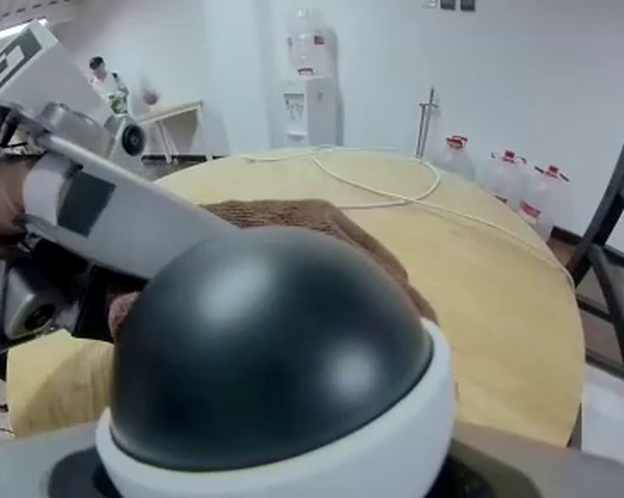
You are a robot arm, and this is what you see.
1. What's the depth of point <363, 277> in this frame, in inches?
3.4 in.
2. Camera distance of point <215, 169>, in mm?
423 mm.
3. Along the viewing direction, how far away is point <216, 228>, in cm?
8.5 cm.
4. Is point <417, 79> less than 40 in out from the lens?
No.
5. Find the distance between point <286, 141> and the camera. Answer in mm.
1857 mm.
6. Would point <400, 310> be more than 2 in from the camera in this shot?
Yes.
